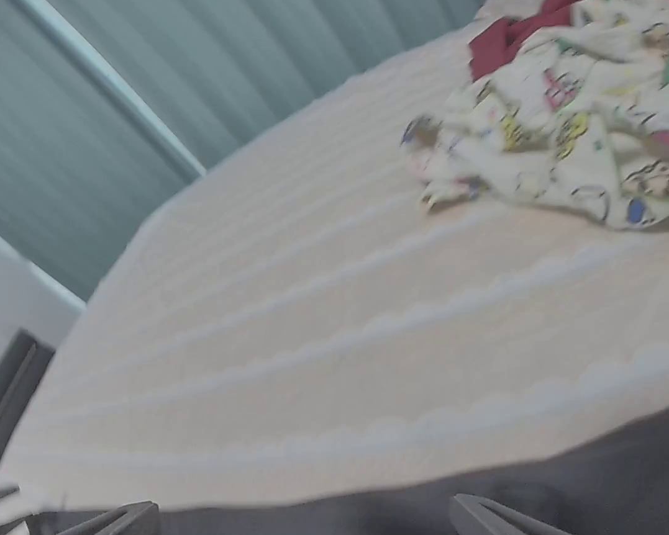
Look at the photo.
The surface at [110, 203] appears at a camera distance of 158.2 cm.
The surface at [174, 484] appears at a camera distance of 19.8 cm.
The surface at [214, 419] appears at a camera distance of 23.3 cm.
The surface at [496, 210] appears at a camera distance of 24.6 cm.
